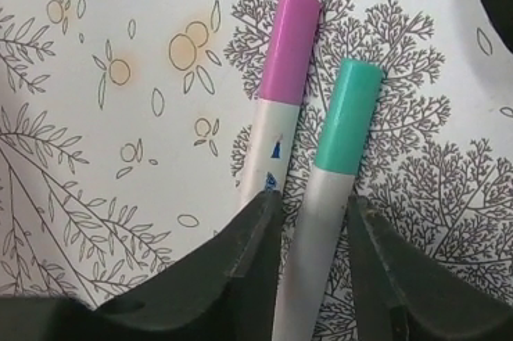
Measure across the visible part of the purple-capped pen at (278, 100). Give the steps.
Real size ≈ 1.2 cm
Edges: (258, 97), (300, 105)
Apparent size = sqrt((300 - 258)^2 + (105 - 97)^2) = 43 px
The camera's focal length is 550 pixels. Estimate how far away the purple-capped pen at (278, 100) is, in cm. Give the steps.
Depth = focal length * real size / apparent size = 550 * 1.2 / 43 = 15.3 cm
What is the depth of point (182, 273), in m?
0.088
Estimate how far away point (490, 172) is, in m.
0.142
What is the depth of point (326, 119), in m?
0.149
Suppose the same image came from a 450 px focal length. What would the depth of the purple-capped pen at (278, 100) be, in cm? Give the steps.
Depth = focal length * real size / apparent size = 450 * 1.2 / 43 = 12.6 cm
